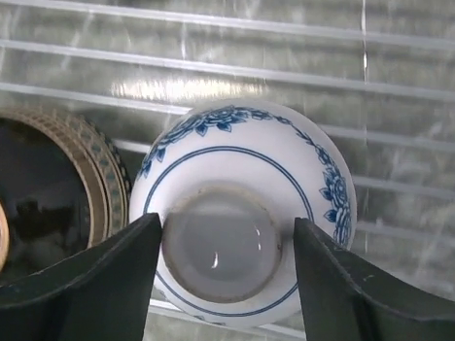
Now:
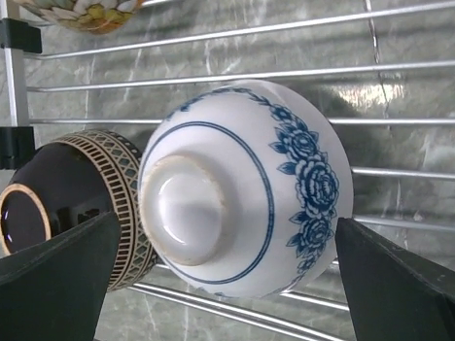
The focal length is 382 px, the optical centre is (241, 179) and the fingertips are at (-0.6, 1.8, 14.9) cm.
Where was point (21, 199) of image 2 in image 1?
out of view
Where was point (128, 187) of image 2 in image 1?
[104, 180]
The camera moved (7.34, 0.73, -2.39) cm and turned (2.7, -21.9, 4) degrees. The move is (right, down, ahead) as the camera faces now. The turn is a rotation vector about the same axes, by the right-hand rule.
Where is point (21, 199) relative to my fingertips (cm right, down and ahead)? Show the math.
Match in image 1: out of view, so can't triangulate
Estimated depth ~ 21.6 cm
Right of the camera ~ -12.6 cm
Down from the camera ~ 1.2 cm
Offset = (right, down, depth) - fingertips = (-12.6, 1.2, 21.6) - (-0.6, 1.8, 14.9) = (-12.0, -0.6, 6.7) cm
Is that point where the fingertips would close? no
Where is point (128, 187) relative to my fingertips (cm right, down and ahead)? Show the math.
Match in image 1: (104, 180)
Lens distortion: small
Corrected for the turn = (104, 180) rotated by (-2.7, 21.9, -4) degrees = (256, 202)
Shift in x = 256 - 128 = 128 px
Pixels from centre = 256 - 241 = 15 px
Depth = (focal length * move right - pixels from centre * move ahead) / shift = (382 * 7.34 - 15 * (-2.39)) / 128 = (2803.88 - (-35.85)) / 128 = 2839.73 / 128 = 22.2 cm
Right of the camera = (x - centre x) * depth / focal length = (128 - 241) * 22.2 / 382 = -6.6 cm
Down from the camera = (y - centre y) * depth / focal length = (187 - 179) * 22.2 / 382 = 0.5 cm
Offset = (right, down, depth) - fingertips = (-6.6, 0.5, 22.2) - (-0.6, 1.8, 14.9) = (-6.0, -1.3, 7.3) cm
Is that point where the fingertips would close? no
